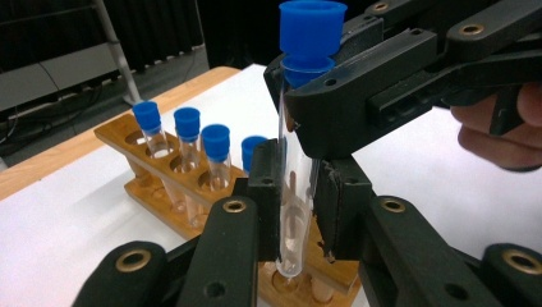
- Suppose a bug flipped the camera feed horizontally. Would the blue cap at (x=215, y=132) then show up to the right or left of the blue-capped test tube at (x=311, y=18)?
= right
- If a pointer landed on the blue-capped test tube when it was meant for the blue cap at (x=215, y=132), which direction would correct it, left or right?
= left
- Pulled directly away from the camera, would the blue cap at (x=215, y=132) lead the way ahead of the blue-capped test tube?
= yes
